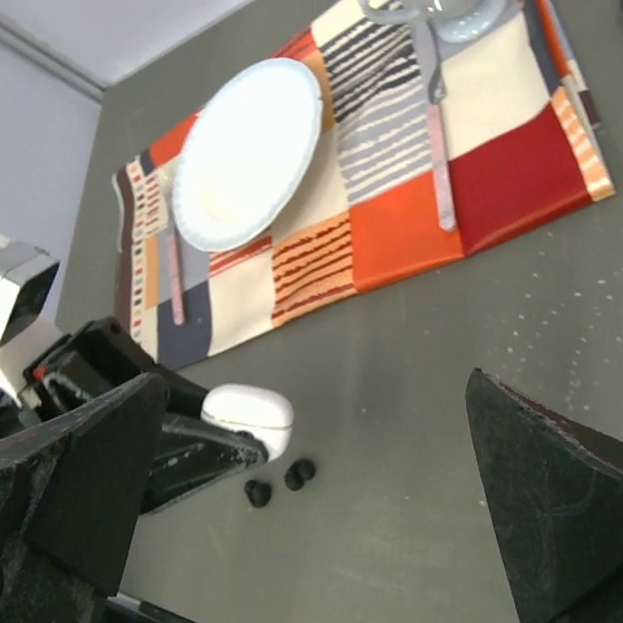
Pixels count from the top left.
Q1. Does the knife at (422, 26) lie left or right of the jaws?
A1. Right.

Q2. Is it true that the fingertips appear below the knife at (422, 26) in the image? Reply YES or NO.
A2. YES.

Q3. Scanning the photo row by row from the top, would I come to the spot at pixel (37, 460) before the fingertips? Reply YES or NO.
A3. NO.

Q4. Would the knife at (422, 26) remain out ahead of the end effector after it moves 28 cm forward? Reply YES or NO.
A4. YES.

